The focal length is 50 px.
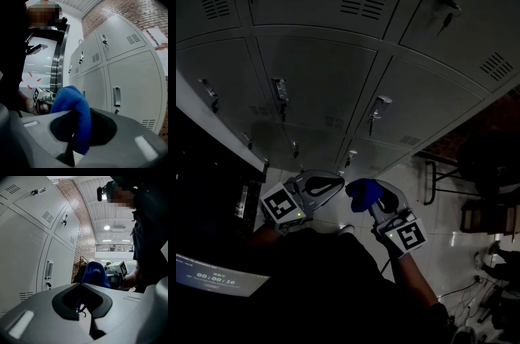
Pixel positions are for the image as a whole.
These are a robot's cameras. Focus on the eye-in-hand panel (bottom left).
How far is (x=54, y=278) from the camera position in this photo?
10.83 inches

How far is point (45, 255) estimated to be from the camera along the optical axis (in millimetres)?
215

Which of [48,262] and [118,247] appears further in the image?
[118,247]

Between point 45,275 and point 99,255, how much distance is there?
15.847 feet

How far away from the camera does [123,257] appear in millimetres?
3989

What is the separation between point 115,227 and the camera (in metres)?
3.634

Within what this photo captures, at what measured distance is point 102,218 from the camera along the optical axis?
322.9cm

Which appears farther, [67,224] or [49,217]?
[67,224]

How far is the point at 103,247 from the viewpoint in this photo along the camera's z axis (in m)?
4.747

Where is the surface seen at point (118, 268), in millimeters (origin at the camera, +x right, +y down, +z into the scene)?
(130, 32, 169)

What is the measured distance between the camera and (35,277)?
0.162 m

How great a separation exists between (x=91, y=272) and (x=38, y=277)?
0.823ft

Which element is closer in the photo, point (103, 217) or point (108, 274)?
point (108, 274)

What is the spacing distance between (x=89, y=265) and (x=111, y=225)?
17.075ft

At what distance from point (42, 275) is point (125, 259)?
18.381 feet

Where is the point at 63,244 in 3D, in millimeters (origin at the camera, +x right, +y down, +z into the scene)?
(-155, -117, 349)

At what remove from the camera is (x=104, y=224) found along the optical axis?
3.657 m
